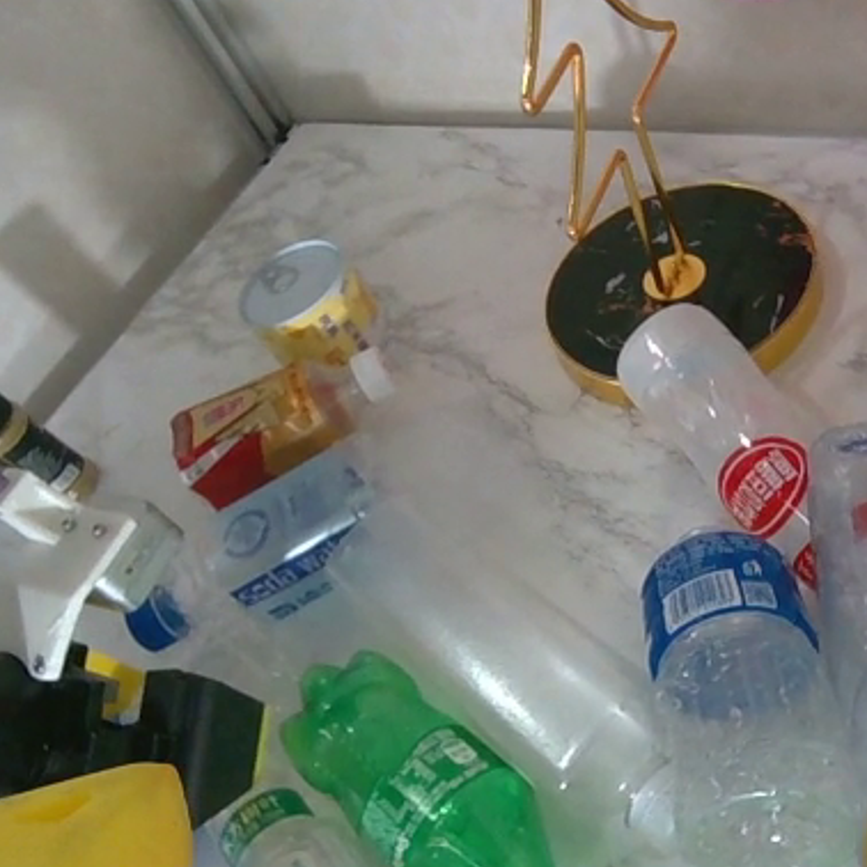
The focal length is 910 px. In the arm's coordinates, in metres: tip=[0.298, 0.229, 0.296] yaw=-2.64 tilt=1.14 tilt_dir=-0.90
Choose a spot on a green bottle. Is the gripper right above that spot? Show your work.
Green bottle: pixel (432, 806)
Where the gripper would land: below the image
Gap right in the image ≈ -0.119 m
Gap up in the image ≈ 0.081 m
Image right, in the arm's axes = (cos(yaw), sin(yaw)) = (cos(-2.64), sin(-2.64)) = (-0.877, -0.481)
Image up, in the arm's axes = (-sin(yaw), cos(yaw)) = (0.481, -0.877)
Move = gap right × image right + gap up × image up = -0.119 × (-0.877, -0.481) + 0.081 × (0.481, -0.877) = (0.143, -0.014) m
New position = tip + move = (0.298, 0.229) + (0.143, -0.014) = (0.441, 0.215) m
Distance to move = √(0.143² + (-0.014)²) = 0.144 m
Lined up (within 0.02 m)? 0.144 ≥ 0.02, so no
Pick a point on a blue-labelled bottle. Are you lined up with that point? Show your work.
Blue-labelled bottle: pixel (741, 668)
Where the gripper would land: below the image
Gap right in the image ≈ 0.002 m
Gap up in the image ≈ 0.115 m
Image right, in the arm's axes = (cos(yaw), sin(yaw)) = (cos(-2.64), sin(-2.64)) = (-0.877, -0.481)
Image up, in the arm's axes = (-sin(yaw), cos(yaw)) = (0.481, -0.877)
Move = gap right × image right + gap up × image up = 0.002 × (-0.877, -0.481) + 0.115 × (0.481, -0.877) = (0.054, -0.102) m
New position = tip + move = (0.298, 0.229) + (0.054, -0.102) = (0.352, 0.127) m
Distance to move = √(0.054² + (-0.102)²) = 0.115 m
Lined up (within 0.02 m)? 0.115 ≥ 0.02, so no
